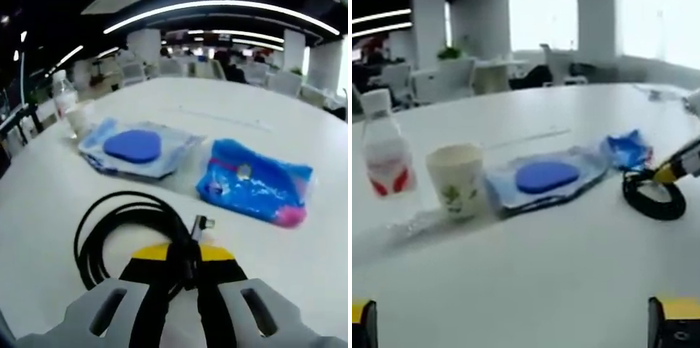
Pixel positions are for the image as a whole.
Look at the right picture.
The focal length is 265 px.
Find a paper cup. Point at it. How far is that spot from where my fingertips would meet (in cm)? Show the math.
Where the fingertips would meet: pixel (498, 291), depth ≈ 12.4 cm
Paper cup: pixel (456, 182), depth ≈ 30.7 cm
Ahead = object depth - fingertip depth = 30.7 - 12.4 = 18.3 cm
Right of the fingertips ≈ -5.4 cm
Down from the fingertips ≈ -5.9 cm
Distance = sqrt(ahead^2 + right^2 + down^2) = sqrt(18.3^2 + (-5.4)^2 + (-5.9)^2) = 20.0 cm
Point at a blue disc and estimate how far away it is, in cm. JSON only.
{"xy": [547, 180], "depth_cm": 39.5}
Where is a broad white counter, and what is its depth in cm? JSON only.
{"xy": [491, 294], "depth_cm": 23.6}
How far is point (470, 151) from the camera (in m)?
0.343
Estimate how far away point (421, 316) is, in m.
0.215
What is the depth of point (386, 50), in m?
4.834
